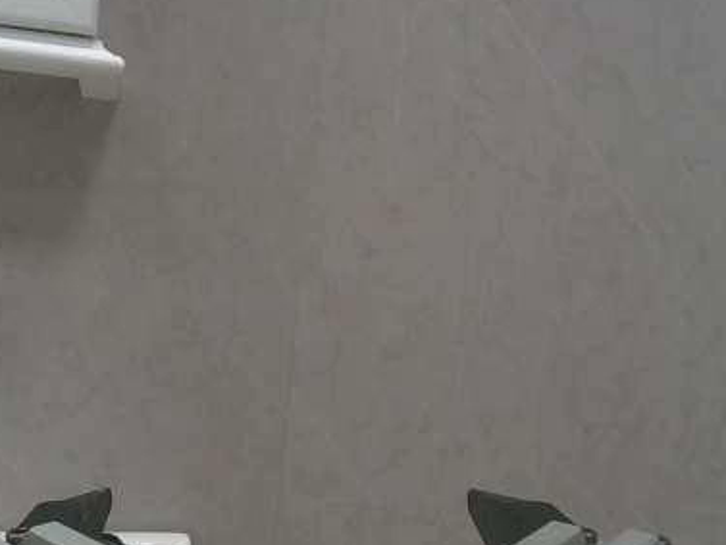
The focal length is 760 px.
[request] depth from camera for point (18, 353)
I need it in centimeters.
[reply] 58.2
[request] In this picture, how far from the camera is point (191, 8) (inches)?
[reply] 24.0
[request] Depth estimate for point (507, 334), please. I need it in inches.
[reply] 28.7
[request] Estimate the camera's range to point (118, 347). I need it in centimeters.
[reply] 61.0
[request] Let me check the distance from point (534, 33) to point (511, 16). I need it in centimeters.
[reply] 2.7
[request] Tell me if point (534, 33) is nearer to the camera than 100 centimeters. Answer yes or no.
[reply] Yes
